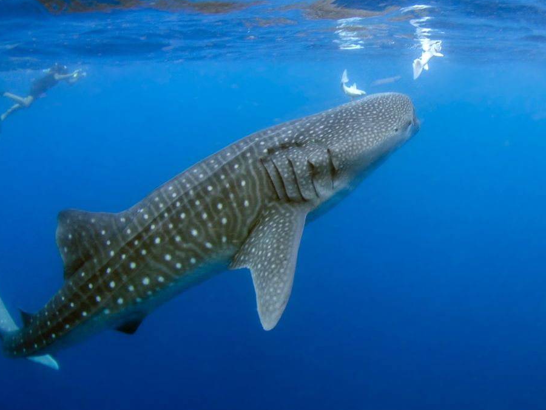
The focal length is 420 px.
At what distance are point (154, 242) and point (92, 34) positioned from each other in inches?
699

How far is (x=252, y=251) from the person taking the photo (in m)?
4.10

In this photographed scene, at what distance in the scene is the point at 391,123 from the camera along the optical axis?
460 centimetres

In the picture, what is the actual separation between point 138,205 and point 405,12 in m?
15.5

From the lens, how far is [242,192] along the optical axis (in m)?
4.23

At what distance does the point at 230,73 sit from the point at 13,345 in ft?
148

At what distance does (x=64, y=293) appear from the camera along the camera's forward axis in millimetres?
4285

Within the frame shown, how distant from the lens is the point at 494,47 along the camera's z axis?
24.6 metres

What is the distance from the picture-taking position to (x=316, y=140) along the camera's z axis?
4.51m

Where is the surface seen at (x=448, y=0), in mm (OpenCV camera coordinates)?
(6089, -7067, 14315)

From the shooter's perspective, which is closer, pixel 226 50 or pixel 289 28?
pixel 289 28

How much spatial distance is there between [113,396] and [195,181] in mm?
11759

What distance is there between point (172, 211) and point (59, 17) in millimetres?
14475

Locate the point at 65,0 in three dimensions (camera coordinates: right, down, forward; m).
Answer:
(-6.48, -6.38, 13.06)

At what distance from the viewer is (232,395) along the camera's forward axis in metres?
13.2

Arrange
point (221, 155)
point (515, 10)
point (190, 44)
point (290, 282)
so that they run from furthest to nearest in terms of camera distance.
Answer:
point (190, 44)
point (515, 10)
point (221, 155)
point (290, 282)

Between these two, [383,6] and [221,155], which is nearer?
[221,155]

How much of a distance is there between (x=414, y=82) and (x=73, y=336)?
7015cm

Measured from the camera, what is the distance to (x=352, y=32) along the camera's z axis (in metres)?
21.1

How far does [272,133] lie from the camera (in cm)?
458

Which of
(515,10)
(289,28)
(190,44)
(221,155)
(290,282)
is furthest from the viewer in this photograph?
(190,44)

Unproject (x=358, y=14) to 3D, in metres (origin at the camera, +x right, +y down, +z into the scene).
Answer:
(3.40, -7.59, 16.51)

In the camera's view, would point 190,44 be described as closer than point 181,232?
No
